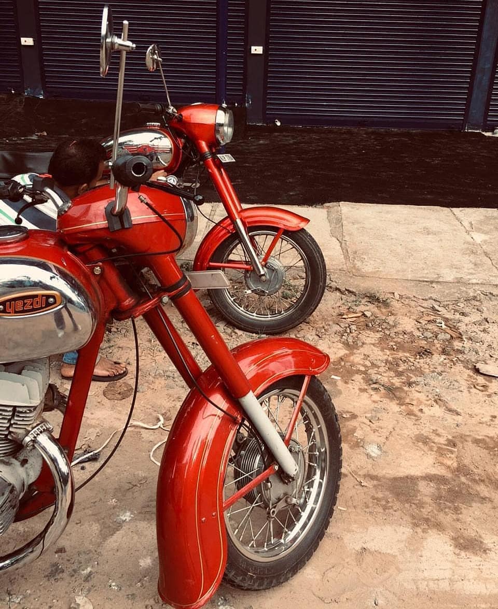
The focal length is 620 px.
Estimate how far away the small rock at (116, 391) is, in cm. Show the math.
Edge pixels: (102, 394), (132, 386)
Physical span ≈ 16.2 cm
Span in pixels = √((132 − 102)² + (394 − 386)²) = 31 px
Distance from the camera = focal length × physical span ÷ span in pixels = 620 × 16.2 ÷ 31 = 324.0 cm
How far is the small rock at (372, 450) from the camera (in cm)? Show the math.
Edge pixels: (364, 451), (382, 451)
Physical span ≈ 7.9 cm
Span in pixels = 382 − 364 = 18 px
Distance from the camera = focal length × physical span ÷ span in pixels = 620 × 7.9 ÷ 18 = 272.1 cm
